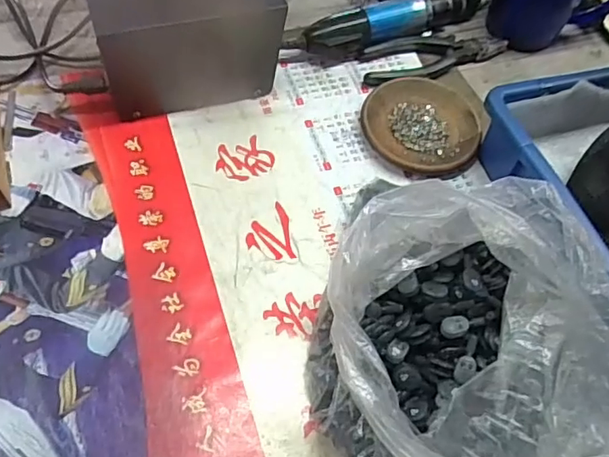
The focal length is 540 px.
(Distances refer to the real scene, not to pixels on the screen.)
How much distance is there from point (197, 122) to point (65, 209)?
0.486 ft

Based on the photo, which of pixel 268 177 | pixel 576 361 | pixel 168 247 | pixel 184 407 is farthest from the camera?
pixel 268 177

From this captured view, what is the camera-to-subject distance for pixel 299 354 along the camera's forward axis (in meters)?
0.41

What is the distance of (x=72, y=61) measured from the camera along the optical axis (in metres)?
0.55

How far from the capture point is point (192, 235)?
459 millimetres

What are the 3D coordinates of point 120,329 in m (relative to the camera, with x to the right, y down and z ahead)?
(-0.142, 0.078, 0.411)

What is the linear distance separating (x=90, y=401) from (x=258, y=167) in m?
0.24

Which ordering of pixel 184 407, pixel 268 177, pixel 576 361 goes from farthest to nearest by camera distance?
pixel 268 177 > pixel 184 407 > pixel 576 361

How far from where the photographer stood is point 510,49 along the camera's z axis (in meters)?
0.62

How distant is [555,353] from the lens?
1.151 ft

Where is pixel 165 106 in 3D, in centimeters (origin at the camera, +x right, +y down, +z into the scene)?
(-13.3, -11.6, 51.9)

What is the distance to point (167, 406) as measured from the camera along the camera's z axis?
38.3cm

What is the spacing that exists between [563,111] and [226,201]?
31.7 centimetres

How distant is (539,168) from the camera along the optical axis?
1.431 ft

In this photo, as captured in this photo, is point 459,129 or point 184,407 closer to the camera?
point 184,407

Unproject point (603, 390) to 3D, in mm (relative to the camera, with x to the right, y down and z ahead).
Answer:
(186, 101, 334)

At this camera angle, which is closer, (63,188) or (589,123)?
(63,188)

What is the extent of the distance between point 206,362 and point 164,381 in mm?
33

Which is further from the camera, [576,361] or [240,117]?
[240,117]

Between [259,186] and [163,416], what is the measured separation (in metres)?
0.21

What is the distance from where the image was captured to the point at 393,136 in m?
0.53

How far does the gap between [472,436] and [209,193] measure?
0.947 feet

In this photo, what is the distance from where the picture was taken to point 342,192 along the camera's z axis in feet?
1.62
